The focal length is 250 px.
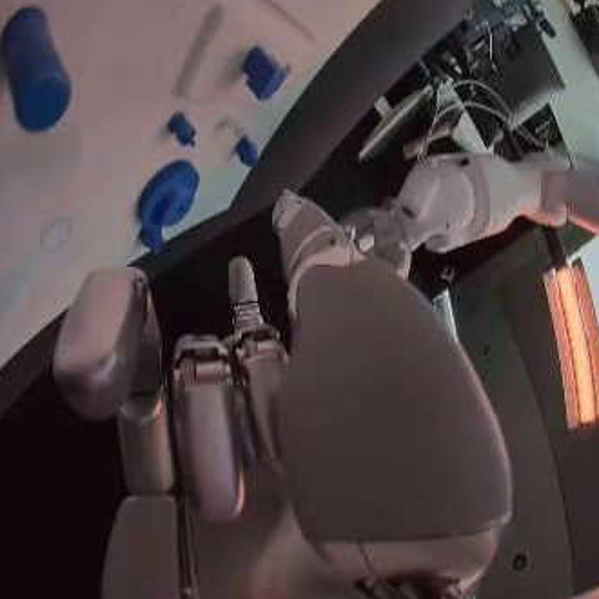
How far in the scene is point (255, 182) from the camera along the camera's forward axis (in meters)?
0.377

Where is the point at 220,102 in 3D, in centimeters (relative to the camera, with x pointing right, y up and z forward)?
(-6.2, 12.2, 16.2)

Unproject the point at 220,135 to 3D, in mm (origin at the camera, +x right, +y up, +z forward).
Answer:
(-72, 120, 198)

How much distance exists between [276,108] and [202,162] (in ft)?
0.307

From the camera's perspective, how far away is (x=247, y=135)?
23.5cm

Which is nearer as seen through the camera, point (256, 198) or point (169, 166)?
point (169, 166)

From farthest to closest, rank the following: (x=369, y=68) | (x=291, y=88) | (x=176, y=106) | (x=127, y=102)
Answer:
1. (x=369, y=68)
2. (x=291, y=88)
3. (x=176, y=106)
4. (x=127, y=102)

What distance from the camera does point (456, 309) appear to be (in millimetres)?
2301

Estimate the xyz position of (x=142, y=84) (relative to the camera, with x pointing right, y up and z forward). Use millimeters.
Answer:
(-83, 92, 96)

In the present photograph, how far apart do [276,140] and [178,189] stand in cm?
17.2

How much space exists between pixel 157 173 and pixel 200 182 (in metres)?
0.074

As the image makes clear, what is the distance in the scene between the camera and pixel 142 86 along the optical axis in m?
0.096

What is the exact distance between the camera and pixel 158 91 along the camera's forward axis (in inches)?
4.29

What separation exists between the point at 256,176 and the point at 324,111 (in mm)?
134

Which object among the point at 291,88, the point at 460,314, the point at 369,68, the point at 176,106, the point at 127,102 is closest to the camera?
the point at 127,102

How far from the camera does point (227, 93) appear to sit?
0.150 metres

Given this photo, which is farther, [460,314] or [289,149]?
[460,314]

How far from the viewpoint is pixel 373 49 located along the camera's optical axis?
0.847 ft

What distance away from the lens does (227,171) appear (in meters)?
0.268

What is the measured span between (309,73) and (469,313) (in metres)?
2.635

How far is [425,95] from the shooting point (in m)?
1.157

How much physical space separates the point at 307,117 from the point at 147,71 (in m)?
0.265

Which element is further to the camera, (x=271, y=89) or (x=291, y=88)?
(x=291, y=88)
